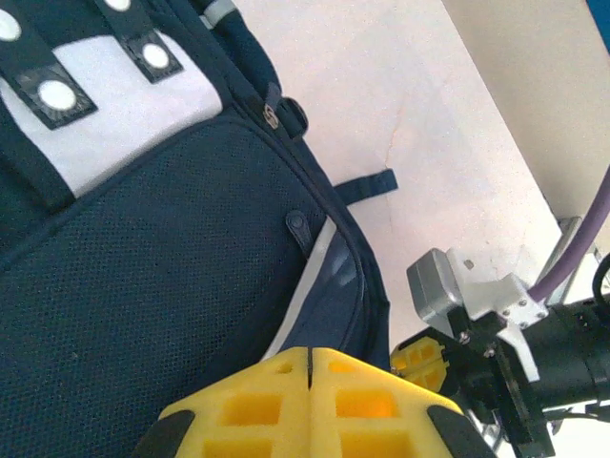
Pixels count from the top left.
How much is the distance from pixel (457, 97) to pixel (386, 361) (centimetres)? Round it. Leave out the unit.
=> 41
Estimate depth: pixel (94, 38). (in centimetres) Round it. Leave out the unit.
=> 18
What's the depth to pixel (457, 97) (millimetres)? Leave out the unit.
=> 520
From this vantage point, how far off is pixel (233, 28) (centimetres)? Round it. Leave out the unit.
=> 27
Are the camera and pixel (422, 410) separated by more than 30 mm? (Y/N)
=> Y
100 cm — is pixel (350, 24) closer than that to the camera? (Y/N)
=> Y
